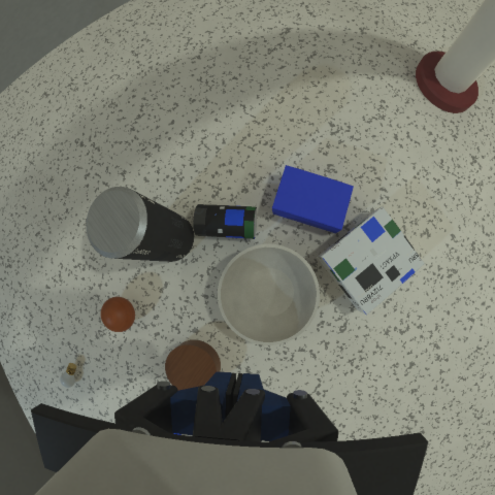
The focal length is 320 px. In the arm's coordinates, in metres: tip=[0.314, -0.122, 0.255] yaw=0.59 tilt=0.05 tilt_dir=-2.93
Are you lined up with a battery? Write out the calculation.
Battery: at (225, 221)
Where the gripper would land: (263, 313)
Offset right in the picture: about -0.041 m
Offset up in the picture: about 0.092 m
Picture right, in the arm's axes = (cos(yaw), sin(yaw)) = (cos(0.59), sin(0.59)) = (0.831, 0.556)
Picture up, in the arm's axes = (-sin(yaw), cos(yaw)) = (-0.556, 0.831)
Move = offset right * picture right + offset up * picture up = -0.041 * (0.831, 0.556) + 0.092 * (-0.556, 0.831) = (-0.085, 0.054) m
Target = tip + move = (0.314, -0.122) + (-0.085, 0.054) = (0.229, -0.068) m
Distance to move = sqrt((-0.085)^2 + 0.054^2) = 0.101 m
Lined up (within 0.02 m)? 0.101 >= 0.02, so no
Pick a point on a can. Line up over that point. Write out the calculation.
Can: at (136, 228)
Where the gripper would land: (263, 313)
Offset right in the picture: about -0.084 m
Offset up in the picture: about 0.072 m
Picture right, in the arm's axes = (cos(yaw), sin(yaw)) = (cos(0.59), sin(0.59)) = (0.831, 0.556)
Picture up, in the arm's axes = (-sin(yaw), cos(yaw)) = (-0.556, 0.831)
Move = offset right * picture right + offset up * picture up = -0.084 * (0.831, 0.556) + 0.072 * (-0.556, 0.831) = (-0.110, 0.013) m
Target = tip + move = (0.314, -0.122) + (-0.110, 0.013) = (0.204, -0.109) m
Distance to move = sqrt((-0.110)^2 + 0.013^2) = 0.111 m
Lined up before moving (within 0.02 m)? 0.111 >= 0.02, so no
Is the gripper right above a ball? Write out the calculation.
Ball: at (118, 314)
Where the gripper would land: (263, 313)
Offset right in the picture: about -0.151 m
Offset up in the picture: about -0.007 m
Picture right, in the arm's axes = (cos(yaw), sin(yaw)) = (cos(0.59), sin(0.59)) = (0.831, 0.556)
Picture up, in the arm's axes = (-sin(yaw), cos(yaw)) = (-0.556, 0.831)
Move = offset right * picture right + offset up * picture up = -0.151 * (0.831, 0.556) + (-0.007) * (-0.556, 0.831) = (-0.122, -0.090) m
Target = tip + move = (0.314, -0.122) + (-0.122, -0.090) = (0.192, -0.212) m
Distance to move = sqrt((-0.122)^2 + (-0.090)^2) = 0.152 m
Lined up (within 0.02 m)? 0.152 >= 0.02, so no
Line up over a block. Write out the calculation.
Block: at (312, 199)
Where the gripper would land: (263, 313)
Offset right in the picture: about 0.044 m
Offset up in the picture: about 0.116 m
Picture right, in the arm's axes = (cos(yaw), sin(yaw)) = (cos(0.59), sin(0.59)) = (0.831, 0.556)
Picture up, in the arm's axes = (-sin(yaw), cos(yaw)) = (-0.556, 0.831)
Move = offset right * picture right + offset up * picture up = 0.044 * (0.831, 0.556) + 0.116 * (-0.556, 0.831) = (-0.028, 0.121) m
Target = tip + move = (0.314, -0.122) + (-0.028, 0.121) = (0.286, -0.001) m
Distance to move = sqrt((-0.028)^2 + 0.121^2) = 0.124 m
Lined up before moving (within 0.02 m)? 0.124 >= 0.02, so no
